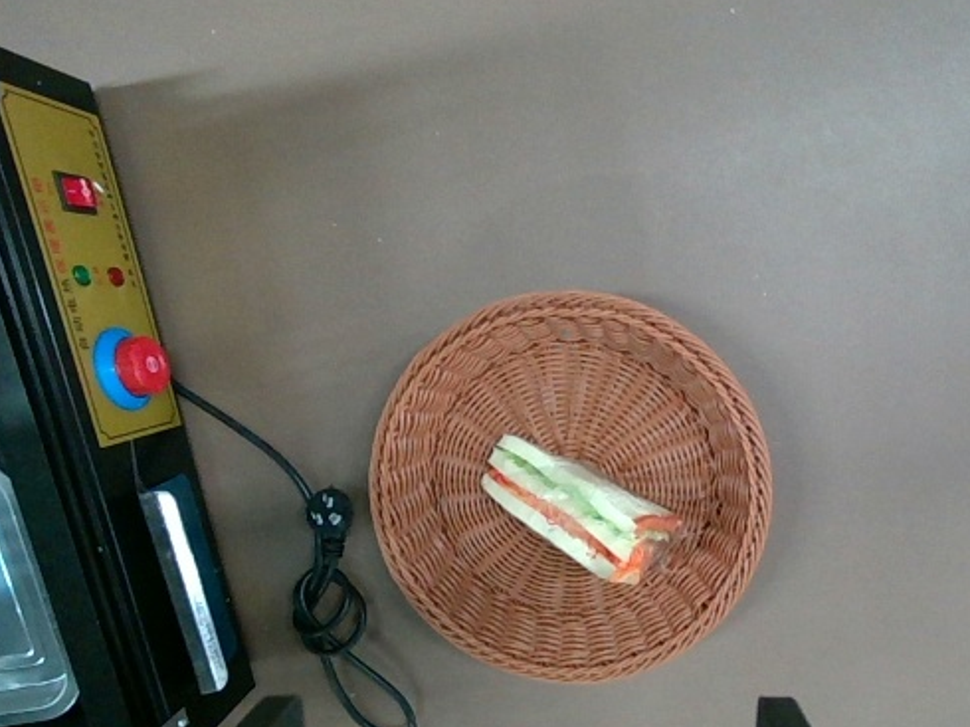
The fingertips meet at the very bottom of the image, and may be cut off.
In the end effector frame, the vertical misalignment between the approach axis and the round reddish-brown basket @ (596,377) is 4.6 centimeters up.
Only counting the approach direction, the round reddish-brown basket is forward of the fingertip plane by 42.7 centimeters.
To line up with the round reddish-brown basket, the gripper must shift right.
